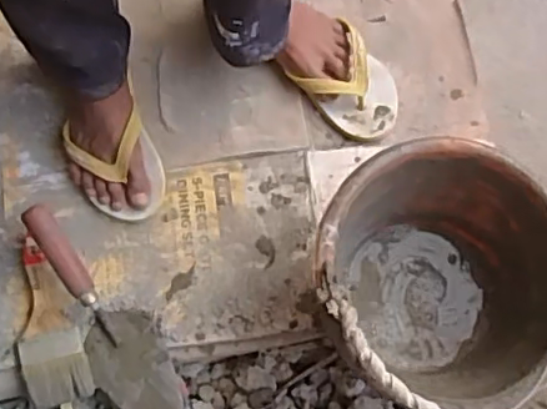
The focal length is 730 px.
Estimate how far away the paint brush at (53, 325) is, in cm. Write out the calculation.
Edges: (26, 237), (63, 404)
True size across the view ≈ 19.8 cm
Size in the image = sqrt((63 - 26)^2 + (404 - 237)^2) = 171 px
Distance from the camera = focal length * true size / size in the image = 730 * 19.8 / 171 = 84.5 cm
